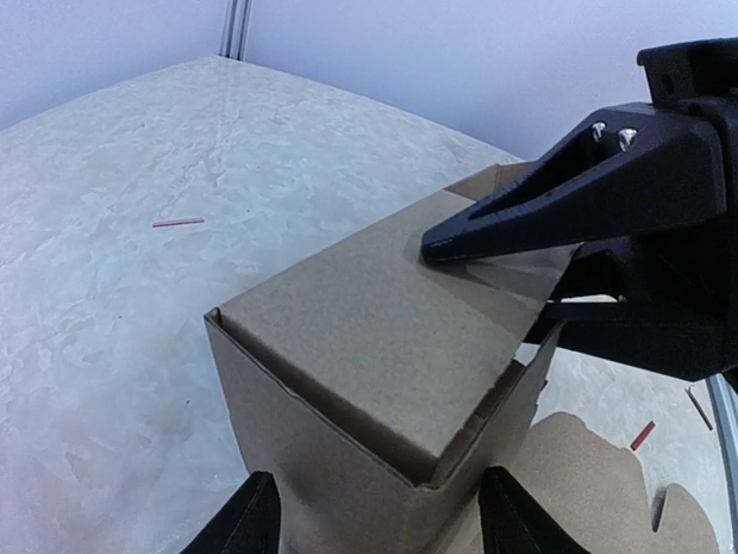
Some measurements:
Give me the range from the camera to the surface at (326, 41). 59.0 cm.
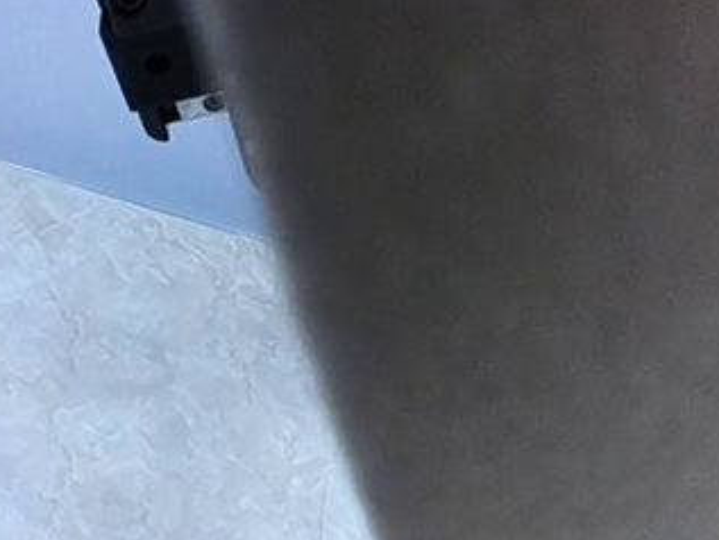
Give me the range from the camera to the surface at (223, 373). 48.3 cm.
